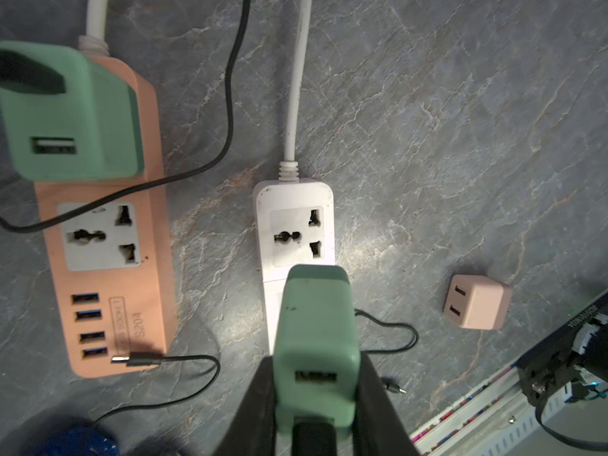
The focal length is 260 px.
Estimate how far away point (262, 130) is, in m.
0.171
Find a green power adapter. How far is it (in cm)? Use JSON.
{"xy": [74, 135], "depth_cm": 8.6}
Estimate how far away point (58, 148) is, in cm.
8.6
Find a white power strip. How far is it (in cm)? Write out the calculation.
Location: (292, 206)
Edge pixels: (261, 267), (335, 261)
Size in the image = √((335 − 261)² + (267 − 261)²) = 74 px
Physical size ≈ 4.8 cm
Depth = focal length × physical size ÷ size in the image = 260 × 4.8 ÷ 74 = 16.9 cm
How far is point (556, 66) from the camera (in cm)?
22.3
